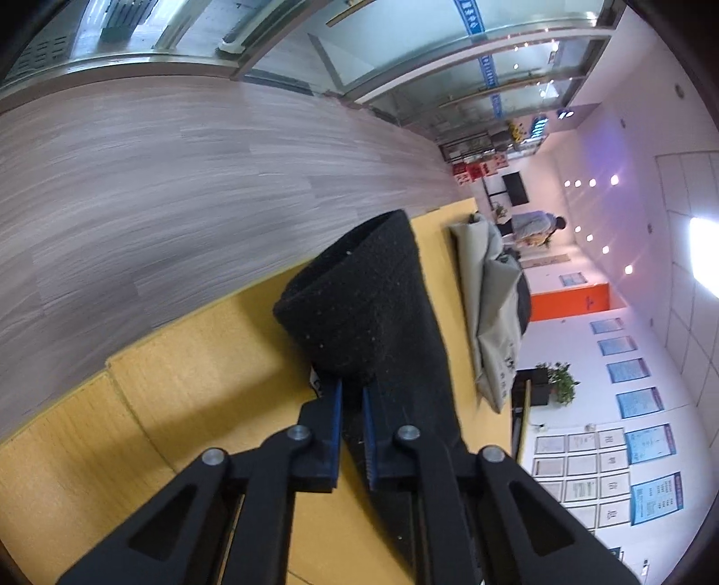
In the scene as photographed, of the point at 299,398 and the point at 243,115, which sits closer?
the point at 299,398

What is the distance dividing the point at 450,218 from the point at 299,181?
91.9 centimetres

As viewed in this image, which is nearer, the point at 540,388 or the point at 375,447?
the point at 375,447

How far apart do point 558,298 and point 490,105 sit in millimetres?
3348

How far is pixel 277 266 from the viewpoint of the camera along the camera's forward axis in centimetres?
95.7

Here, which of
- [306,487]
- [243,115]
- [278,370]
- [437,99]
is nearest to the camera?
[306,487]

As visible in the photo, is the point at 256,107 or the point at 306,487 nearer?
the point at 306,487

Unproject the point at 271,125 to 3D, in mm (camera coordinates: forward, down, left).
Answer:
(978, -795, 340)

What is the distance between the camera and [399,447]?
0.072m

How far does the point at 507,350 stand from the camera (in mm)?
359

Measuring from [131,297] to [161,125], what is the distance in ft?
1.858

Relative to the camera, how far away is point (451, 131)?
9.570 ft

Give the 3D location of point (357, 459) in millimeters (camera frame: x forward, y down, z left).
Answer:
(138, 85, -4)

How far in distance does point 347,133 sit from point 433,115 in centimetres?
152.6

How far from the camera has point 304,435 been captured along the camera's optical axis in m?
0.073

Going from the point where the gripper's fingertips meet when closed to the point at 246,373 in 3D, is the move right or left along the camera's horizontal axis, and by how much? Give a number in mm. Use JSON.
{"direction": "left", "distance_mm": 40}

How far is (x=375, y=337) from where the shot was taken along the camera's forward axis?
110 mm

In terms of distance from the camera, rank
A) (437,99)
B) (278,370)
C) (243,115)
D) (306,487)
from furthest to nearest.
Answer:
(437,99), (243,115), (278,370), (306,487)

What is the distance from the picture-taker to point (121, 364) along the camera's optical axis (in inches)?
2.50

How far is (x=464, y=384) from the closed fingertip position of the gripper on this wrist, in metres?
0.238

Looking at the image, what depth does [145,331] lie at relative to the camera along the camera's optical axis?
56.7 cm

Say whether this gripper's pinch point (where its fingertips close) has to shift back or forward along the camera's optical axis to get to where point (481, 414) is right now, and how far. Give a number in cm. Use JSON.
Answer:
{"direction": "forward", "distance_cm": 25.3}

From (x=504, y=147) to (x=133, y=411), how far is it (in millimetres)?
4488

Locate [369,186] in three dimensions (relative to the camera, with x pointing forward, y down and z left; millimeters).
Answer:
(1543, -724, -118)

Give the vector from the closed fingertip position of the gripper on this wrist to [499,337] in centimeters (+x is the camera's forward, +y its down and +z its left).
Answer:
(20.6, 0.6, -20.5)

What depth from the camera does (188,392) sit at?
0.082 metres

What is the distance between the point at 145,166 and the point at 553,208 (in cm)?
670.7
